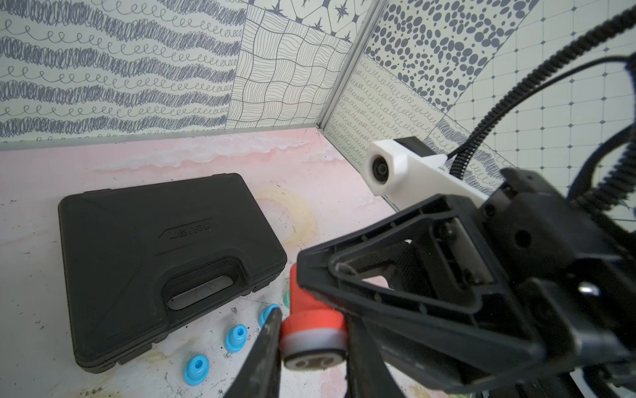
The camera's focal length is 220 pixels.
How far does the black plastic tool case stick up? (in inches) 2.6 inches
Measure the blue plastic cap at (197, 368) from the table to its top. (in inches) 1.5 inches
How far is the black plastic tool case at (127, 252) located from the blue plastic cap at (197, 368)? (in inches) 5.7 inches
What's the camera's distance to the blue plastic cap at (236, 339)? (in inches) 10.6 inches
